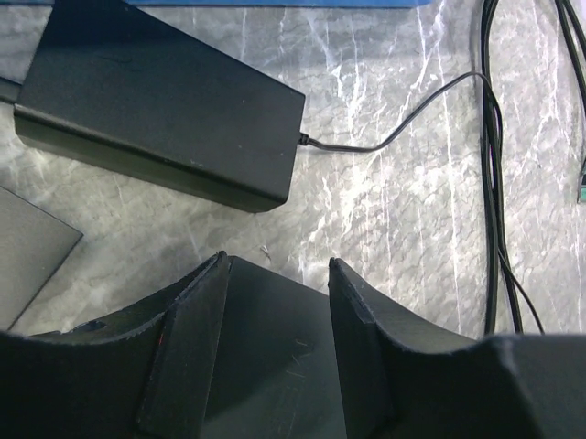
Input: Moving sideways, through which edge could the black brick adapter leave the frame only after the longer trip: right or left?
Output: Right
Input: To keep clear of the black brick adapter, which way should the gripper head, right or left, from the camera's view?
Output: Right
